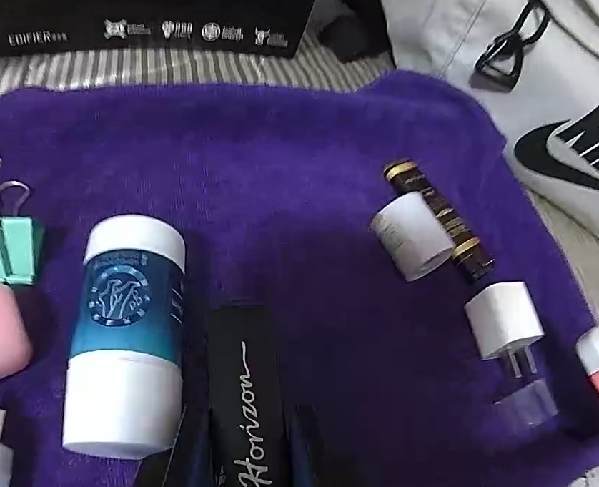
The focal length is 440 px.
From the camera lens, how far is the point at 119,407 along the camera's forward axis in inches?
4.08

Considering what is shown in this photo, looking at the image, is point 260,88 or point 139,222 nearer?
point 139,222

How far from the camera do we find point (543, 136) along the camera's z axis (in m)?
0.26

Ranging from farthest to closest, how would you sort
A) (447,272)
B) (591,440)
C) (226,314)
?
(447,272)
(591,440)
(226,314)

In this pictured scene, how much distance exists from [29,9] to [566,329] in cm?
36.1

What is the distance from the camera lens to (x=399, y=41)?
0.999 ft

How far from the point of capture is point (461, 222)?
0.23m

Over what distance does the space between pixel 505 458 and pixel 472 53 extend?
229mm

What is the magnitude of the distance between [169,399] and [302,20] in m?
0.26

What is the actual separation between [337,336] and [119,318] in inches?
3.61

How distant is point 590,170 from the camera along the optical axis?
26.6 cm

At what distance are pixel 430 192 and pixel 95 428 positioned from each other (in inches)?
8.00

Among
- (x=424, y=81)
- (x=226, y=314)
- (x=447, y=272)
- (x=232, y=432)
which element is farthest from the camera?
(x=424, y=81)

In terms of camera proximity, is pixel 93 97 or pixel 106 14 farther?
pixel 106 14

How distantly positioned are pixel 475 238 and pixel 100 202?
0.19 meters

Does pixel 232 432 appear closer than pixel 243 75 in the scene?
Yes

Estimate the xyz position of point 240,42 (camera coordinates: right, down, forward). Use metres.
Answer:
(-0.037, -0.142, 0.284)

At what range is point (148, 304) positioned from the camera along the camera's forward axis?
0.12 m

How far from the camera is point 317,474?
0.272 ft

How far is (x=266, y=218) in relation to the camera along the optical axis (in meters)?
0.20

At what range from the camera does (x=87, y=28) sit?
0.775 feet

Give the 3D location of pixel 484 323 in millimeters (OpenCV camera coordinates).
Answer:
(88, 35, 191)

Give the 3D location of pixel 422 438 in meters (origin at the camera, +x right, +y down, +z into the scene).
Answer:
(0.052, 0.077, 0.162)
